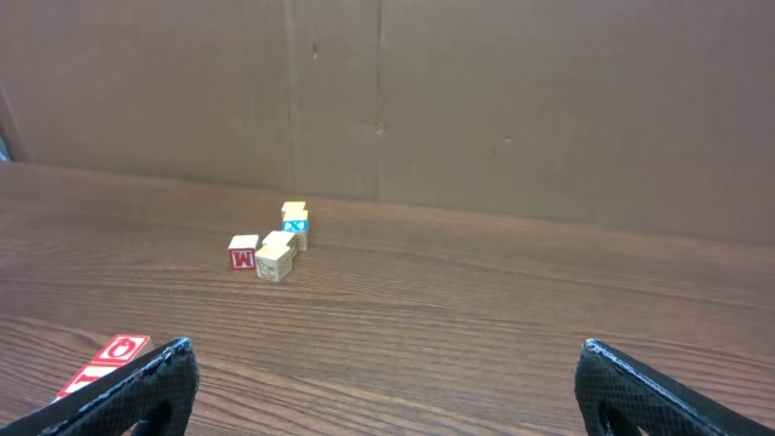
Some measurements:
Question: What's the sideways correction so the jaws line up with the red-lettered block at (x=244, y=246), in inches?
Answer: left by 6

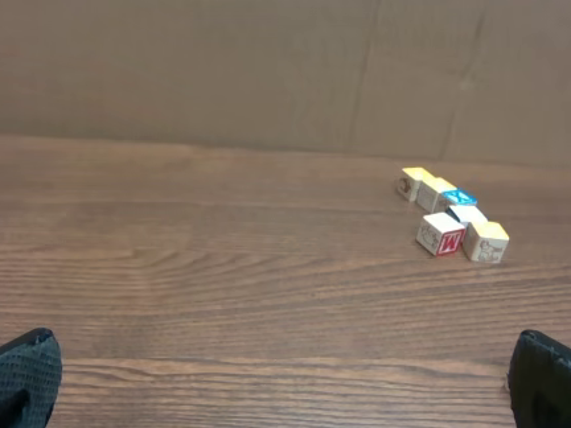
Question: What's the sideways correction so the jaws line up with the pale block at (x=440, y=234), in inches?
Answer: right by 6

